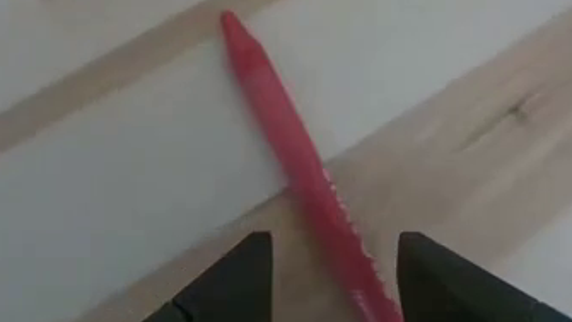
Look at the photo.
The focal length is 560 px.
### Which object lies further away from the lens, the spot at (489, 109) or the spot at (205, 293)?
spot at (489, 109)

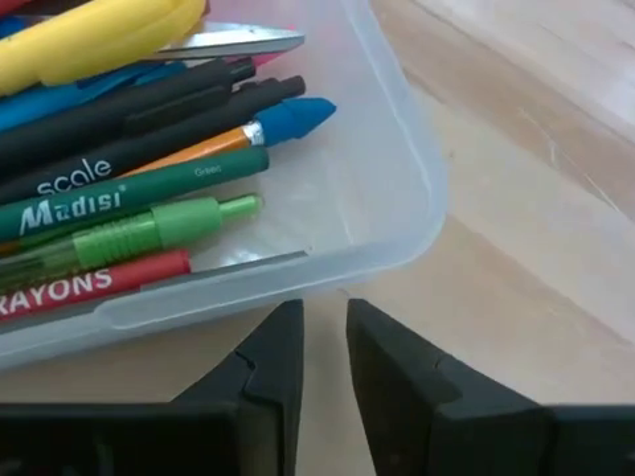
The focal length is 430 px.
### Which object lies further away from the lens, the spot at (306, 158) or the spot at (336, 411)?
spot at (306, 158)

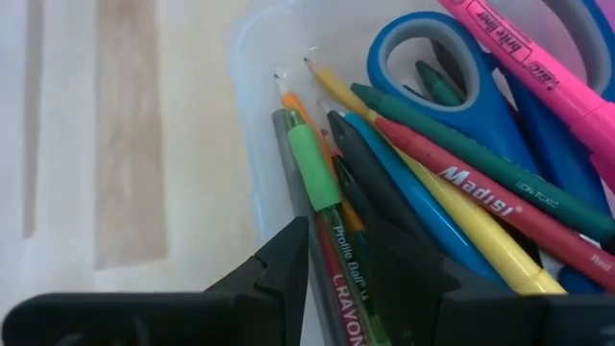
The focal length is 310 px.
### Which object lies further away from the lens, the spot at (513, 165) or the spot at (228, 111)?
spot at (228, 111)

